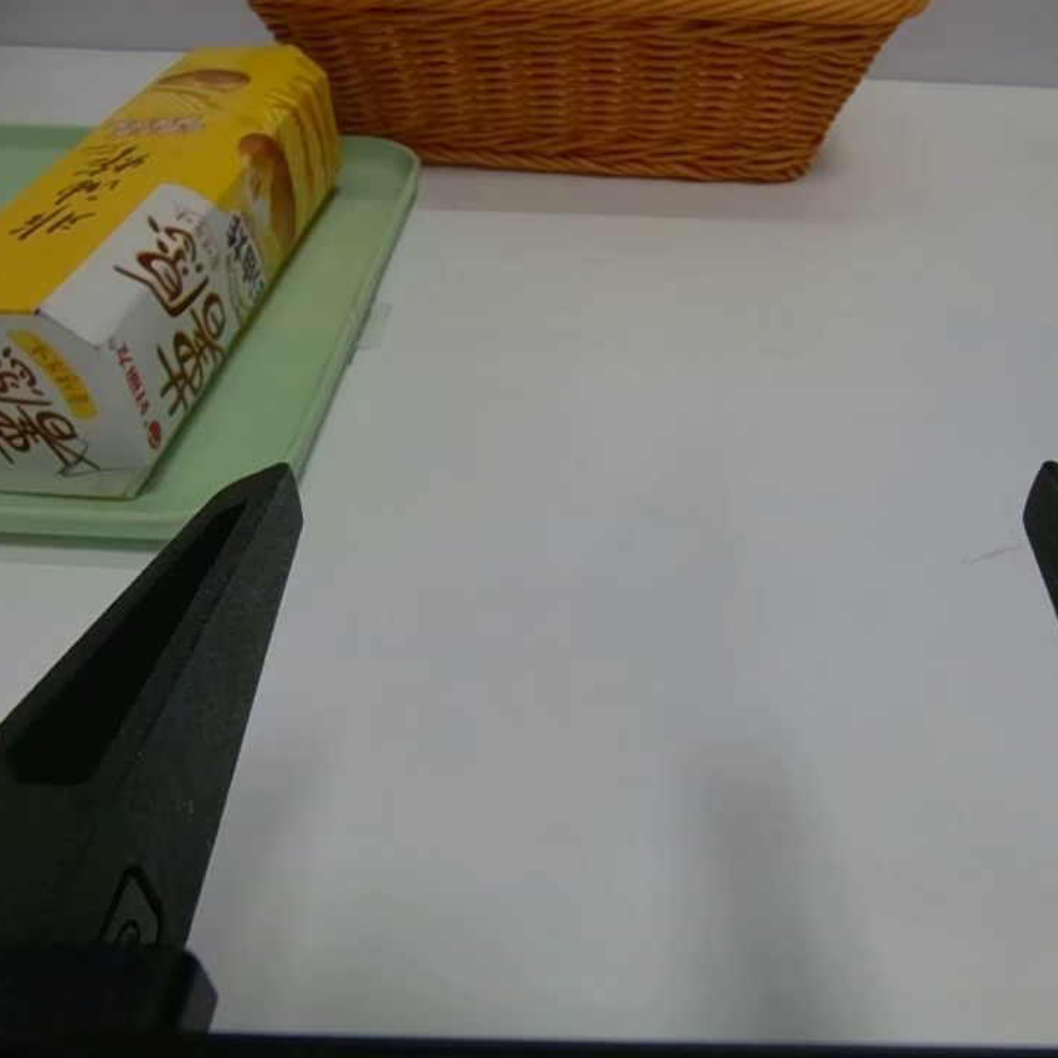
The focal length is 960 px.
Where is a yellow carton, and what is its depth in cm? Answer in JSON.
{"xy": [58, 335], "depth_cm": 23.2}
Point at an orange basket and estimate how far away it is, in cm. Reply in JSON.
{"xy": [691, 90], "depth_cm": 40.9}
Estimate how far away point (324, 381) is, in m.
0.306
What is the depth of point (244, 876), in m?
0.193
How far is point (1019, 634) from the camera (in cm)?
24.7
